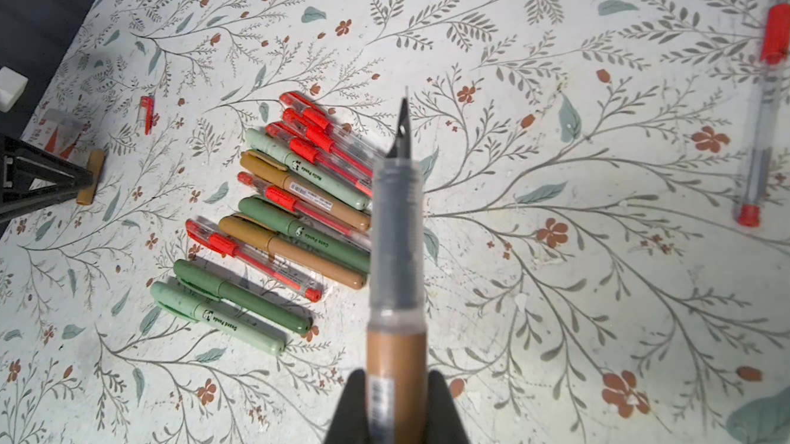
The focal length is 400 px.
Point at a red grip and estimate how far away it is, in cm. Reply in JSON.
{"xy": [780, 18], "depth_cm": 20.5}
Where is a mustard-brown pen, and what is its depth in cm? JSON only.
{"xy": [235, 225], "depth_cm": 30.4}
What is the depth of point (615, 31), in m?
0.249
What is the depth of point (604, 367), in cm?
18.9
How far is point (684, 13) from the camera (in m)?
0.235
